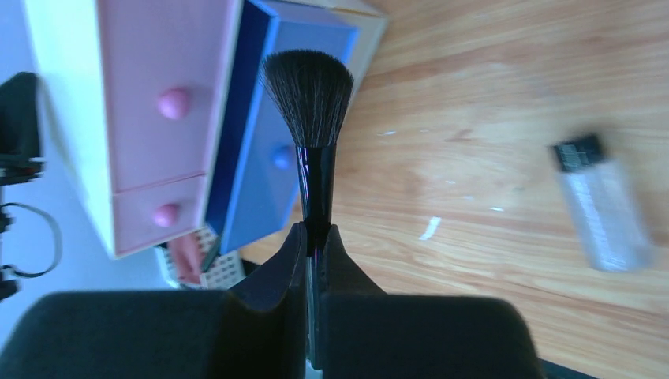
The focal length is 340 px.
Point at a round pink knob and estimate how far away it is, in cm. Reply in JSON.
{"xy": [175, 99], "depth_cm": 22.5}
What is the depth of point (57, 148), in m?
0.343
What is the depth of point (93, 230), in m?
0.646
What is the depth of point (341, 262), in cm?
9.7
